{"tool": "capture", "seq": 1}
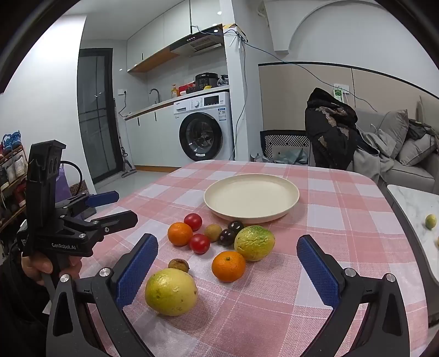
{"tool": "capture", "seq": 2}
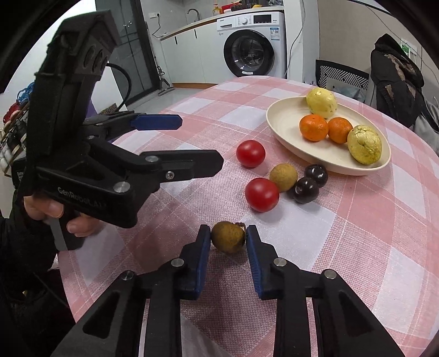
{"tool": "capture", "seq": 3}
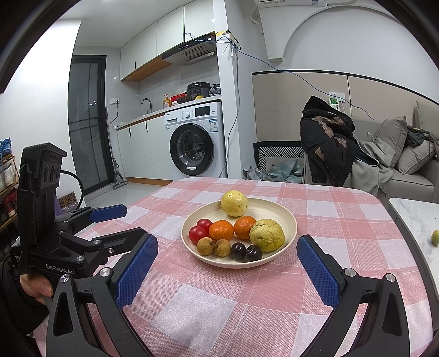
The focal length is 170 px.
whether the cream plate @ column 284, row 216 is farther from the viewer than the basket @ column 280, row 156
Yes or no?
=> no
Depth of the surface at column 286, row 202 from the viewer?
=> 383 millimetres
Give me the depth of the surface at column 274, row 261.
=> 220 millimetres
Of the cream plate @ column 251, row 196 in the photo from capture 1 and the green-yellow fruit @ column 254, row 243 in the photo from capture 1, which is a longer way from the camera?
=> the cream plate
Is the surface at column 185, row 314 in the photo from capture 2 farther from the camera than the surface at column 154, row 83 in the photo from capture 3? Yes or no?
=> no
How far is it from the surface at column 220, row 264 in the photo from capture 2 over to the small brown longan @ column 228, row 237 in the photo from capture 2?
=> 29 millimetres
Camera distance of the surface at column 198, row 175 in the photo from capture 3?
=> 1468 millimetres
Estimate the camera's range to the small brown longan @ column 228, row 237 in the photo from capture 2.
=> 112 millimetres
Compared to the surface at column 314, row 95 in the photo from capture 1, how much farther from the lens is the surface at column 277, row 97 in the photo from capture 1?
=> 590 millimetres
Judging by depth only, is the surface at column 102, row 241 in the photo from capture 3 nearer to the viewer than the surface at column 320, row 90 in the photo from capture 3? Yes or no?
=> yes
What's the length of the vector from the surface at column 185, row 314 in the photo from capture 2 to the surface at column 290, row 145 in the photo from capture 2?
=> 185 millimetres
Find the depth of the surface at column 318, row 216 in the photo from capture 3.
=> 312 millimetres
